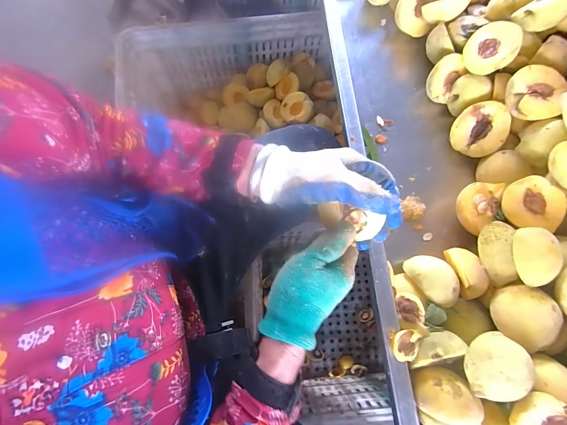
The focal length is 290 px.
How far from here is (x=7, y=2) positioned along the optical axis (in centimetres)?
106.0

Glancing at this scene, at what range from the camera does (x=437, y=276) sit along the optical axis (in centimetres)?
33.0

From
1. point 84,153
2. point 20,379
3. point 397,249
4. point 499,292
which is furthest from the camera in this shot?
point 397,249

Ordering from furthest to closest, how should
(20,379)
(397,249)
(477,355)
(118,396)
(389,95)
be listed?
(389,95) → (397,249) → (477,355) → (118,396) → (20,379)

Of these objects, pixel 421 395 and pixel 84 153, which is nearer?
pixel 84 153

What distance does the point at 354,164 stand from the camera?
0.267 m

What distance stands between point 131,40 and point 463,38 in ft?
2.101

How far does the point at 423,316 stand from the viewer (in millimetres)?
313

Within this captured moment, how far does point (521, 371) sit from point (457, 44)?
43.7cm

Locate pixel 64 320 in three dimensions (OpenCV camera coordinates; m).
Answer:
(-0.137, 0.067, 0.178)

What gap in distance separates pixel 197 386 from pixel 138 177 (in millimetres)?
212

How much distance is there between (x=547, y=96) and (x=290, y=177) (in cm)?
37.1

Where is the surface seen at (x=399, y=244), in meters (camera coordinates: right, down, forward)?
(0.160, 0.045, 0.395)

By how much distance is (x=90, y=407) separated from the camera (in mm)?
178

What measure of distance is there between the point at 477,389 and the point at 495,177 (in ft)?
0.869

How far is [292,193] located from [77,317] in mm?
180

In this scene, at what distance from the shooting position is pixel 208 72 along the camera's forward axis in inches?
29.19

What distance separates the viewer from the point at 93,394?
183mm

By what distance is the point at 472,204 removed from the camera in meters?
0.363

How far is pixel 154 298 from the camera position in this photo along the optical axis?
0.241 metres

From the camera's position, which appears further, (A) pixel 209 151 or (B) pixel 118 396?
(A) pixel 209 151

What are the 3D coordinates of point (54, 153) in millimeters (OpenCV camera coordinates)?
(-177, -46, 220)

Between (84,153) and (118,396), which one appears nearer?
(118,396)
